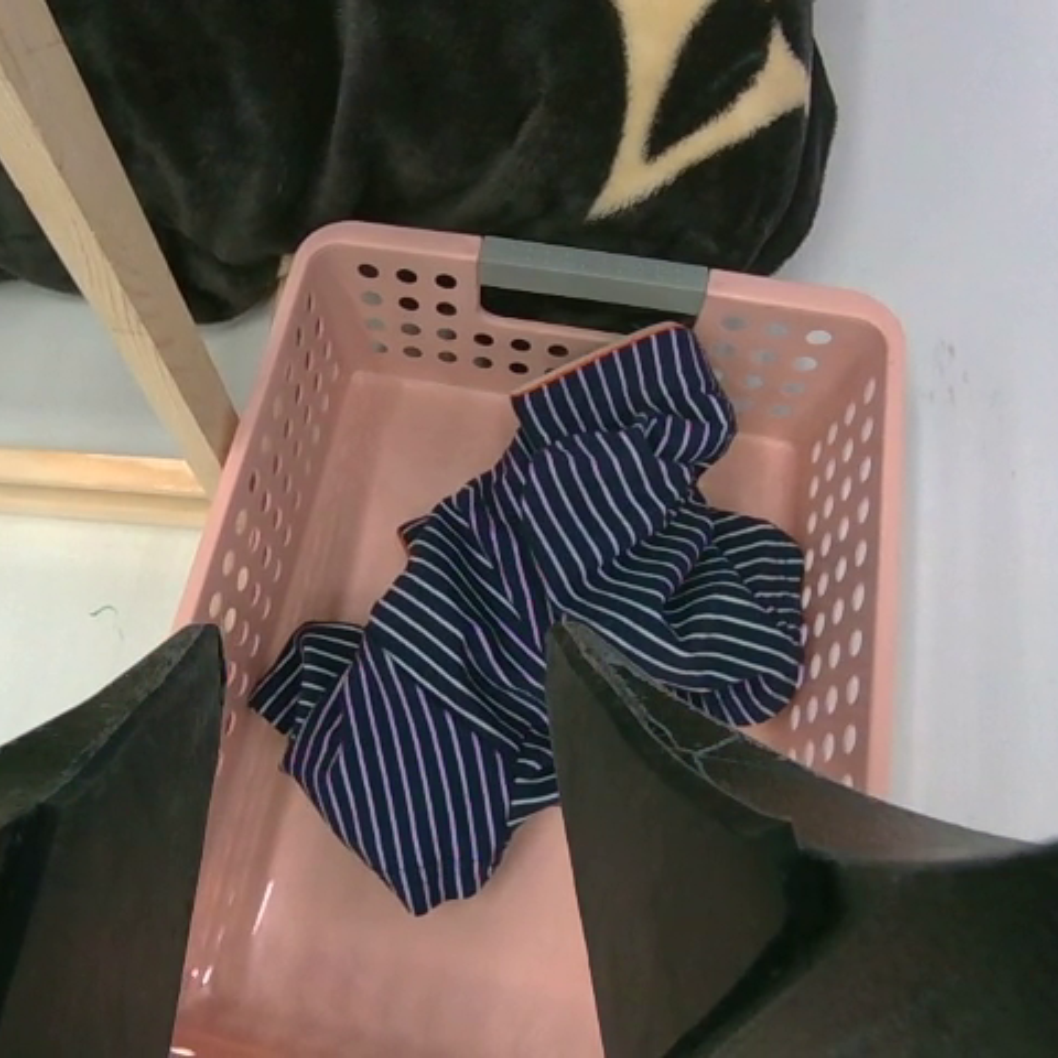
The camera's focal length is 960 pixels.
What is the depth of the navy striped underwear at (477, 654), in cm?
32.4
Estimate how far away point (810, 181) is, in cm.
37.7
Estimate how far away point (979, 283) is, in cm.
41.3
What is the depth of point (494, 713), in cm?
32.1
